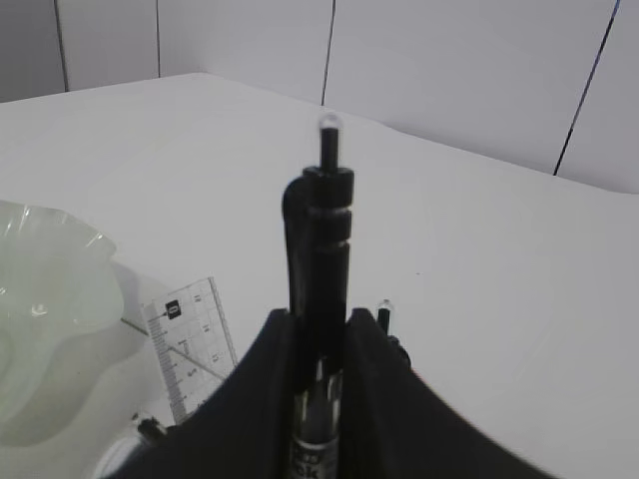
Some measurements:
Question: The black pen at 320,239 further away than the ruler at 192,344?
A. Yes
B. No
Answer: B

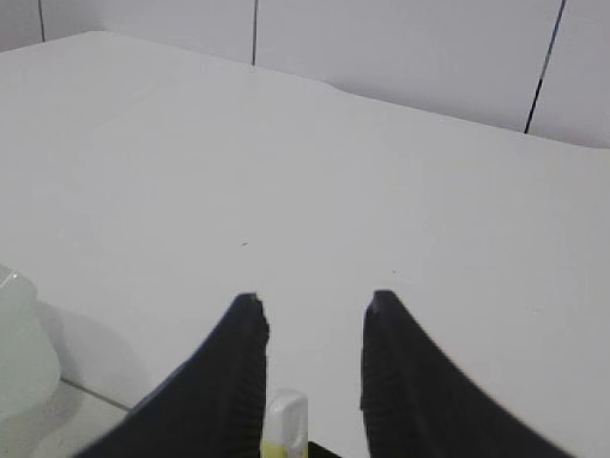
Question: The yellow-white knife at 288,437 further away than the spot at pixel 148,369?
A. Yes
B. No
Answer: B

